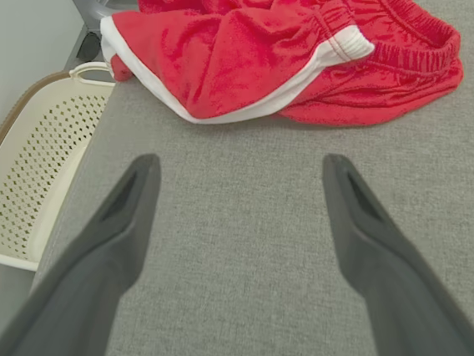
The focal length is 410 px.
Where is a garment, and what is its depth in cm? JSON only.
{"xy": [315, 47], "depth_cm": 24.4}
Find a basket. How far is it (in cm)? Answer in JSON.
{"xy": [22, 176], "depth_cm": 61.9}
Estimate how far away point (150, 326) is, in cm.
23.3
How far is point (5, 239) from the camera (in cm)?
56.8
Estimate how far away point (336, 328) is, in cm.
21.5
